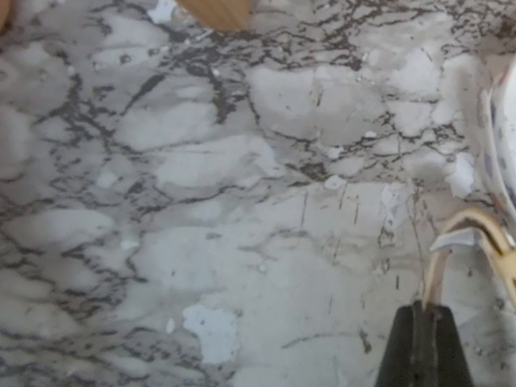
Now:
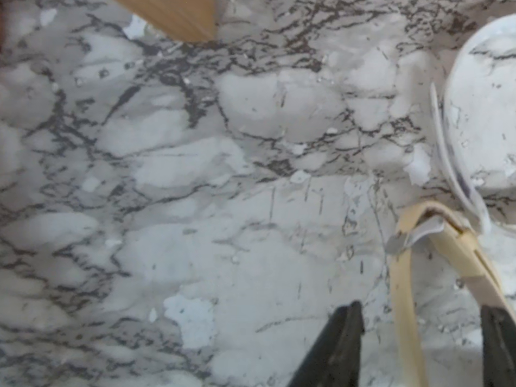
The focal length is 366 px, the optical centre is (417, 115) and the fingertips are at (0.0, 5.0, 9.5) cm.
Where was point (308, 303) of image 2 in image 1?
[339, 319]
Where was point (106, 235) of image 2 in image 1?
[121, 236]
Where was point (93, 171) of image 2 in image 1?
[109, 165]
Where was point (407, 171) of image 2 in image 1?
[448, 181]
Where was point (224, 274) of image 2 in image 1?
[249, 284]
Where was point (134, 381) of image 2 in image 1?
out of view
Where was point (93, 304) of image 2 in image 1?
[104, 311]
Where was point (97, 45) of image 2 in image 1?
[118, 27]
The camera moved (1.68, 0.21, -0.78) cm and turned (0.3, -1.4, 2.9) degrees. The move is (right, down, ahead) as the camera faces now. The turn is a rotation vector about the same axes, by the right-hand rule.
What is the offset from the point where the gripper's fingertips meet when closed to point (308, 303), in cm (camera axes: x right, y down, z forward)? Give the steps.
Same point in image 1: (339, 319)
Lens distortion: small
With the camera's turn undone = (339, 319) rotated by (-0.3, 1.4, -2.9) degrees = (359, 324)
Parallax in x = 359 - 308 = 51 px
Pixels from centre = 359 - 417 = -58 px
Depth = (focal length * move right - pixels from centre * move ahead) / parallax = (366 * 1.68 - (-58) * (-0.78)) / 51 = (614.88 - 45.24) / 51 = 569.64 / 51 = 11.2 cm
Right of the camera ~ -3.3 cm
Down from the camera ~ 5.4 cm
Offset = (right, down, depth) - fingertips = (-3.3, 5.4, 11.2) - (0.0, 5.0, 9.5) = (-3.3, 0.4, 1.7) cm
Between the fingers? maybe
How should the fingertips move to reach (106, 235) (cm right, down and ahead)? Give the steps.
Same point in image 1: (121, 236)
Lens distortion: small
With the camera's turn undone = (121, 236) rotated by (-0.3, 1.4, -2.9) degrees = (141, 250)
Parallax in x = 141 - 106 = 35 px
Pixels from centre = 141 - 417 = -276 px
Depth = (focal length * move right - pixels from centre * move ahead) / parallax = (366 * 1.68 - (-276) * (-0.78)) / 35 = (614.88 - 215.28) / 35 = 399.6 / 35 = 11.4 cm
Right of the camera ~ -9.7 cm
Down from the camera ~ 3.5 cm
Offset = (right, down, depth) - fingertips = (-9.7, 3.5, 11.4) - (0.0, 5.0, 9.5) = (-9.7, -1.5, 1.9) cm
Between the fingers? no
